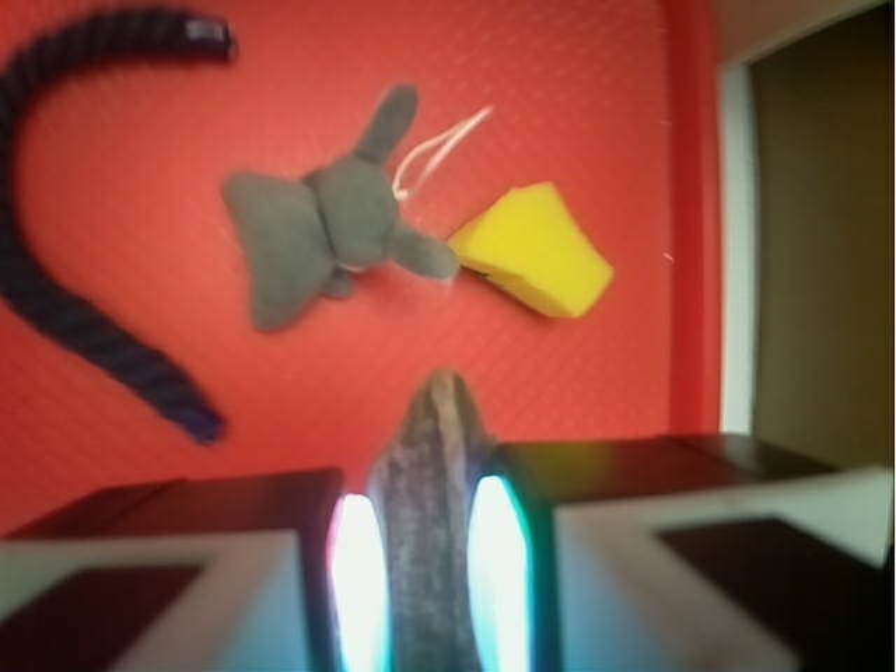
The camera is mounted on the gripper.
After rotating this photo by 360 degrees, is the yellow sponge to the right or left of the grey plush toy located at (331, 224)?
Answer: Right
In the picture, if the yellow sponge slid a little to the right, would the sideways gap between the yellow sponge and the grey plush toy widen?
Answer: Yes
